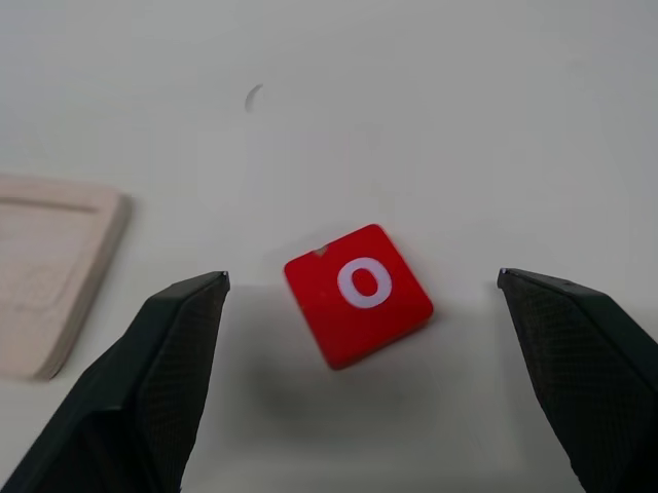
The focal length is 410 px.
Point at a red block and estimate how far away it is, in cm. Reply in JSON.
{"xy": [362, 300], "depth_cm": 10.6}
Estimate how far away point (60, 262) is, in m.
0.120
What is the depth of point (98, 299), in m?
0.119
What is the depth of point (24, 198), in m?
0.131
